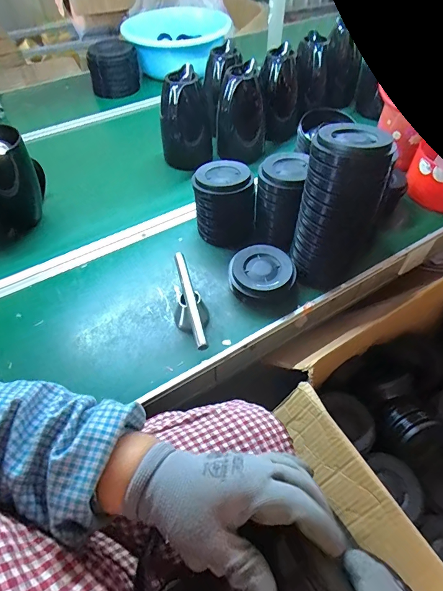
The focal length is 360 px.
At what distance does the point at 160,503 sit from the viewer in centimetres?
25.7

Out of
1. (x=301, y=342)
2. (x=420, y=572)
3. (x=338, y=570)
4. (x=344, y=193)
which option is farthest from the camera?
(x=301, y=342)

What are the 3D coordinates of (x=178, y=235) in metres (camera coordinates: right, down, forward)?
(-0.093, -0.131, 0.794)

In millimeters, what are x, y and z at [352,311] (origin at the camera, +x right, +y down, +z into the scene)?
(323, 39, 896)

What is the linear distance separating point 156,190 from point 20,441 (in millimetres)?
860

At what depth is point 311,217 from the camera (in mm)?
651

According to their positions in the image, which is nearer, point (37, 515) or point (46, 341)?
point (37, 515)

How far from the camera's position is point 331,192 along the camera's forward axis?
593 millimetres

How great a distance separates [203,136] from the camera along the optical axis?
970mm

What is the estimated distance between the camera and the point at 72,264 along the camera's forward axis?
0.74 meters

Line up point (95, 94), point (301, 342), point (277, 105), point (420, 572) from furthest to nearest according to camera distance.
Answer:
point (95, 94)
point (277, 105)
point (301, 342)
point (420, 572)

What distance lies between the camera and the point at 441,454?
72.6cm

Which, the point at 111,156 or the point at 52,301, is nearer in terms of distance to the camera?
the point at 52,301

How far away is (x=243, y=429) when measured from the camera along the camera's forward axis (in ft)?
1.50

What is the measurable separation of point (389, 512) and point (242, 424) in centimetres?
24.4

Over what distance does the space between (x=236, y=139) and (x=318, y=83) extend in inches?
11.58

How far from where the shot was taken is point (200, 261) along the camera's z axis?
765 millimetres

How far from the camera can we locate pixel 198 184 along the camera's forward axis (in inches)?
28.25

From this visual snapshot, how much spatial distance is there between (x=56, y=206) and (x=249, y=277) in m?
0.55

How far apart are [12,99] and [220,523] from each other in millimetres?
1184

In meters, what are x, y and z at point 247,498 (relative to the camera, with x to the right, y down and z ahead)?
(0.018, 0.140, 0.251)

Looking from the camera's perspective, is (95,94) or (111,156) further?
(95,94)

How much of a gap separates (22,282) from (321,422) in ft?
1.97
